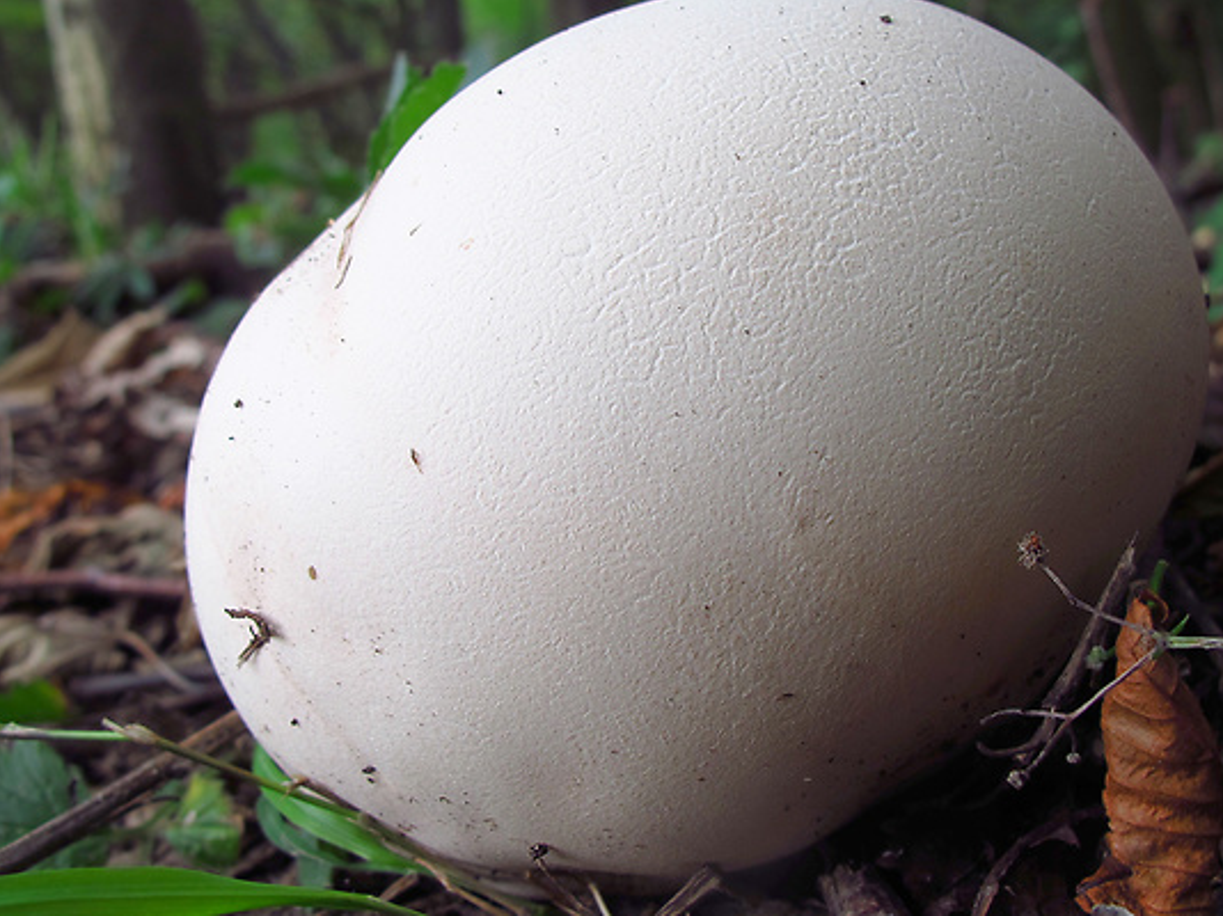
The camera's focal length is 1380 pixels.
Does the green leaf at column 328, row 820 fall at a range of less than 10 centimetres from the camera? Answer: No.
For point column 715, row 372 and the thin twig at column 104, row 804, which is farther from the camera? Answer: The thin twig at column 104, row 804 sits farther back.
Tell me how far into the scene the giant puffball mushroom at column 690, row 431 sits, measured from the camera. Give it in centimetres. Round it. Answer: 28 centimetres from the camera.
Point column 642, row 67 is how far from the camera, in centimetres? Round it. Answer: 32 centimetres, roughly.
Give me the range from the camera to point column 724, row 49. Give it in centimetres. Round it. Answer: Maybe 32 centimetres.
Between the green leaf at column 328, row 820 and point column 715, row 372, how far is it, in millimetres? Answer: Best guess: 154 millimetres.
